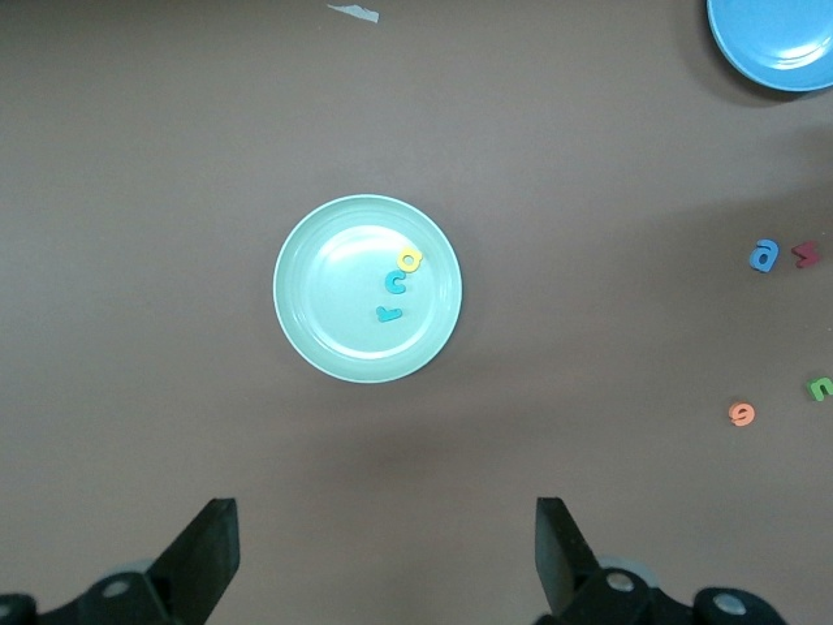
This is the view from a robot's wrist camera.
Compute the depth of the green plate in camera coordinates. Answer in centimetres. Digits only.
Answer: 55.1
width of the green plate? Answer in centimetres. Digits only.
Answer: 19.7
